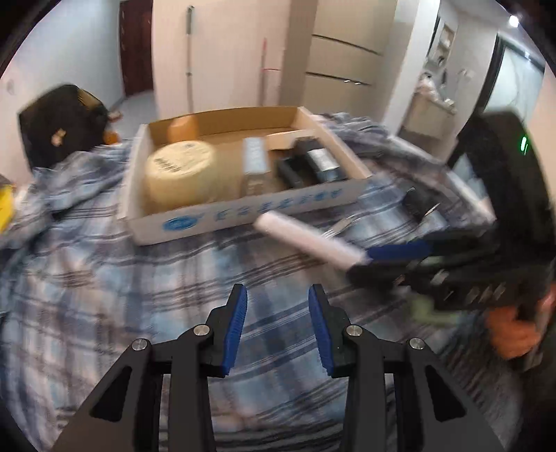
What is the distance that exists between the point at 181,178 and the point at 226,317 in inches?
4.80

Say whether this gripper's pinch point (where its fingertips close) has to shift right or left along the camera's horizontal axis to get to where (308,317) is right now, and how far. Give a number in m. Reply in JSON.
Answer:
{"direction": "right", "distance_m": 0.023}

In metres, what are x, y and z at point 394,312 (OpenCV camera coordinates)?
(0.102, 0.068, 0.157)

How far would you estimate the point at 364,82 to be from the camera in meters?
1.036

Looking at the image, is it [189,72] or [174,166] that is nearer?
[174,166]

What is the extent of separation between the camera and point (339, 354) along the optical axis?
0.068 metres

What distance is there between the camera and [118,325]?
0.107 metres

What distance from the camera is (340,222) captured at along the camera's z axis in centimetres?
20.7

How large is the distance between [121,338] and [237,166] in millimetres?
219

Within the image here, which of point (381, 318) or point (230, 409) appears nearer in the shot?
point (230, 409)

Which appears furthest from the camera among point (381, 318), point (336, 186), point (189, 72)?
point (189, 72)

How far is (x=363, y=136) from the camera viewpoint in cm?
30.0

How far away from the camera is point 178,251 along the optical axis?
170 mm

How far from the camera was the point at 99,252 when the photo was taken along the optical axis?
15.6 centimetres

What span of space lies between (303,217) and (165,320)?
6.20 inches

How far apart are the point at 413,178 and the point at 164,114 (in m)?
1.688

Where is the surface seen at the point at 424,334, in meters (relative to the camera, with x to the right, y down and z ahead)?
(0.133, 0.090, 0.144)

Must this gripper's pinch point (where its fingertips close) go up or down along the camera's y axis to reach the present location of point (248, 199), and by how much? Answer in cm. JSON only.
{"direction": "up", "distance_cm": 6.3}

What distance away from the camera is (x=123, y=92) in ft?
8.132

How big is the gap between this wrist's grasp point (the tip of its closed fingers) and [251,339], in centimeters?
4.2

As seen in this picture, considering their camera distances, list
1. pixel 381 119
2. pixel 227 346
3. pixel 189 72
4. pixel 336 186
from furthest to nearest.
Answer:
pixel 381 119 > pixel 189 72 > pixel 336 186 > pixel 227 346

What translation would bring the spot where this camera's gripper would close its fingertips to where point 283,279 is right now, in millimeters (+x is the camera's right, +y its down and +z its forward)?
(5, 1, 37)

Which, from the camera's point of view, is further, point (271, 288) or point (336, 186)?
point (336, 186)

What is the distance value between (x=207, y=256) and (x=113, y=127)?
2953 millimetres

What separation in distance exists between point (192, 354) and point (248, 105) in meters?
1.737

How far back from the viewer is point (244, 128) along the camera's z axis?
0.297 metres

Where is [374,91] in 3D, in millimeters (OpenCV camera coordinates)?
(661, -975, 1103)
